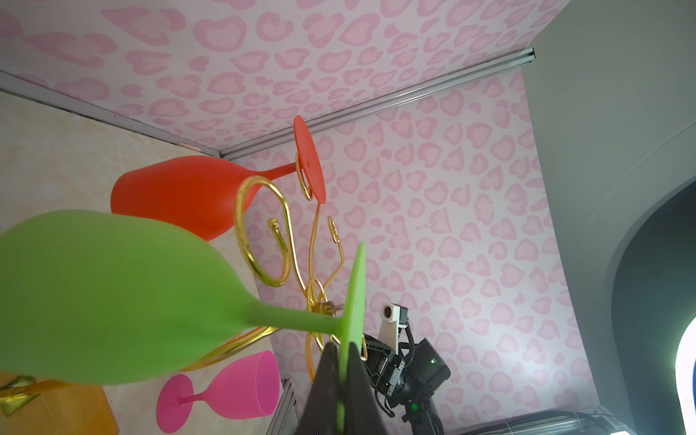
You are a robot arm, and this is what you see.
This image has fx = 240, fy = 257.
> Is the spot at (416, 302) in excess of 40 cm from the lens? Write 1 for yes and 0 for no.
1
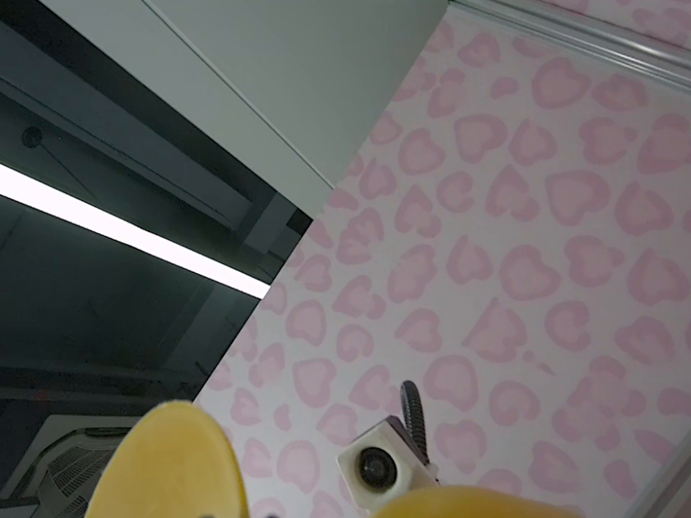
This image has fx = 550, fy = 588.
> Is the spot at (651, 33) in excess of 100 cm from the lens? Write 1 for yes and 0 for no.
0
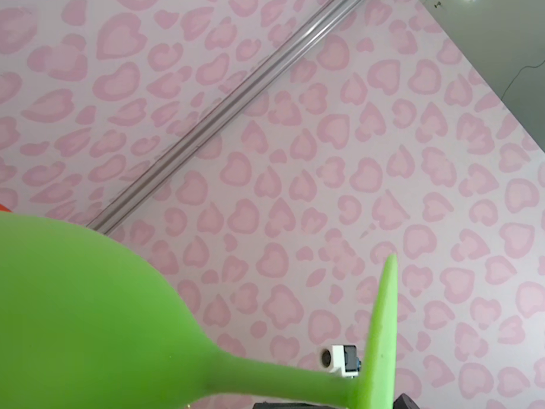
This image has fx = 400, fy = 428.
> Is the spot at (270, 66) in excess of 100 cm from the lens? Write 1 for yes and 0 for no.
0
